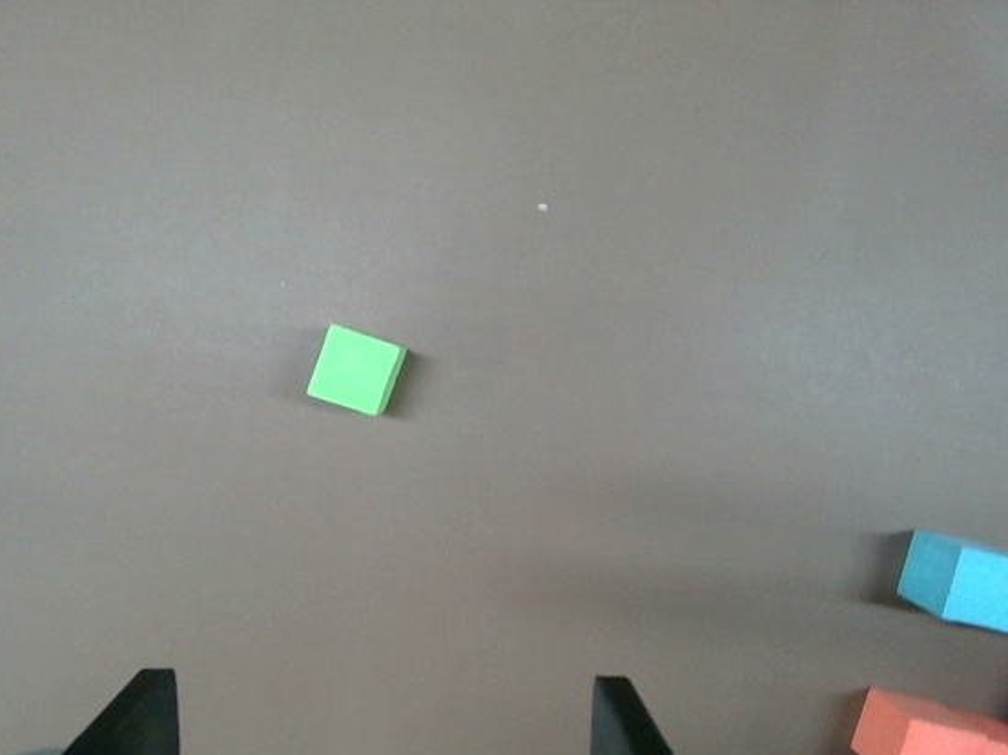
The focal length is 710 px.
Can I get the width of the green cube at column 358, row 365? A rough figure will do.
6cm.
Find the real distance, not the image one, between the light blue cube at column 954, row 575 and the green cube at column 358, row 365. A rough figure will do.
50cm.
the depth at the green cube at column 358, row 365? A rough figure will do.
57cm.
